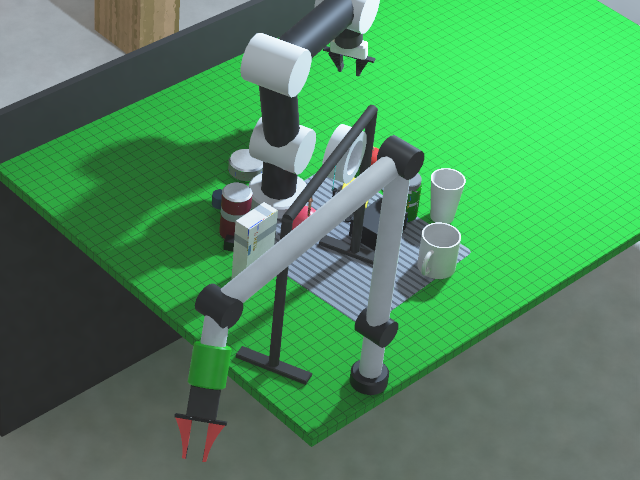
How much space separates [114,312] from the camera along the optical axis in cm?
479.9

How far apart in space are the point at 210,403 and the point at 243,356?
459mm

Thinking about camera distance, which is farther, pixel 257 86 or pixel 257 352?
pixel 257 86

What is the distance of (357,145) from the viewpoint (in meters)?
3.822

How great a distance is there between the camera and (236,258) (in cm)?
390.1

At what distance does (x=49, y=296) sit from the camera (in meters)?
4.572

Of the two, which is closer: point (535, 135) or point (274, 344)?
point (274, 344)

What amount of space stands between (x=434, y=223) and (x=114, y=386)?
4.203ft

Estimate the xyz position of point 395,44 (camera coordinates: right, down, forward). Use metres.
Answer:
(0.192, -0.497, 4.679)

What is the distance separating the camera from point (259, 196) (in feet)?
13.509

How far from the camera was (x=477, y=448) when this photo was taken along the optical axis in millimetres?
4857

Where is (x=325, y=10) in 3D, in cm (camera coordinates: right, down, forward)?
(1.2, -49.9, 400.2)

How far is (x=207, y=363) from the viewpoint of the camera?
129.33 inches

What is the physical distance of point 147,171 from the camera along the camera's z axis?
4.208m

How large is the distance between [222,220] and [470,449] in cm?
119.1

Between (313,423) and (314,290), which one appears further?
(314,290)

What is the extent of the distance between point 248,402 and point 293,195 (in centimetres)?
95.8

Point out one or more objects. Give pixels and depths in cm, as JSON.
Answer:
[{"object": "mug", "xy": [438, 250], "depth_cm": 395.7}, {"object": "can", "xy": [234, 206], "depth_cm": 397.4}]
